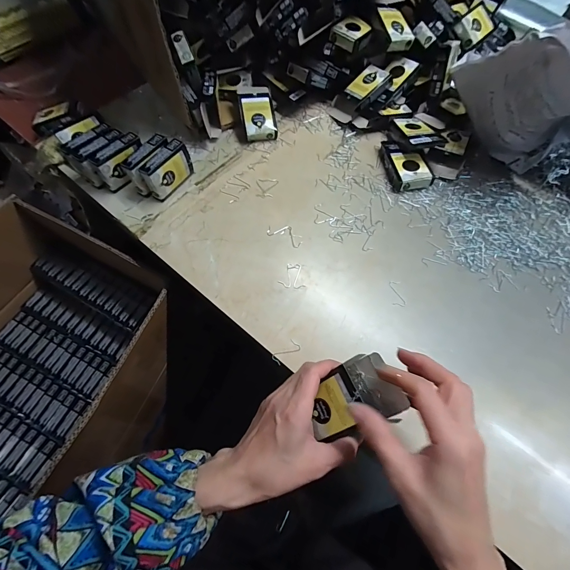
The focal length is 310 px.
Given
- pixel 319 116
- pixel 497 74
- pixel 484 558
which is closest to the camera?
pixel 484 558

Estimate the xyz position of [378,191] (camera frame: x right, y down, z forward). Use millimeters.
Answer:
(143, -143, 483)

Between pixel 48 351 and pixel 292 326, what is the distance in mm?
509

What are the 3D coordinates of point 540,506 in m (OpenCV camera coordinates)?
(0.253, 0.220, 0.311)

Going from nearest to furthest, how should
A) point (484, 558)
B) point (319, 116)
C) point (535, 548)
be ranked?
point (484, 558)
point (535, 548)
point (319, 116)

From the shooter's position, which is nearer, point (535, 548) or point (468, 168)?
point (535, 548)

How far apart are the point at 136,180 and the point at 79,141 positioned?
3.72 inches

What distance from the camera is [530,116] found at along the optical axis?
401mm

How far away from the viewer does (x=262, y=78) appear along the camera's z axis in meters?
0.555

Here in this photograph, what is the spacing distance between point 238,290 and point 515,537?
0.379 meters

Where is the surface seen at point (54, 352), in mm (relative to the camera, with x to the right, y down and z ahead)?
(-437, 129, 595)

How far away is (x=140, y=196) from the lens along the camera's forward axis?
47.4cm

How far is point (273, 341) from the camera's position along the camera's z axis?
37.8 centimetres

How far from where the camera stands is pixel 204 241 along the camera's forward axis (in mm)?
437

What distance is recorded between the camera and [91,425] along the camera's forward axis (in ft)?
1.279

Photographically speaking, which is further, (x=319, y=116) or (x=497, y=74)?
(x=319, y=116)

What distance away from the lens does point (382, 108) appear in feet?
1.726

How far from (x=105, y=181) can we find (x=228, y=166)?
0.180m

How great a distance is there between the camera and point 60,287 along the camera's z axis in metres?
0.576

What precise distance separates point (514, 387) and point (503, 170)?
347 millimetres

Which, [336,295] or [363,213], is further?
[363,213]

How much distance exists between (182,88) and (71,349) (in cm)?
50.4

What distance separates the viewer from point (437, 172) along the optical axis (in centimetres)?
49.4
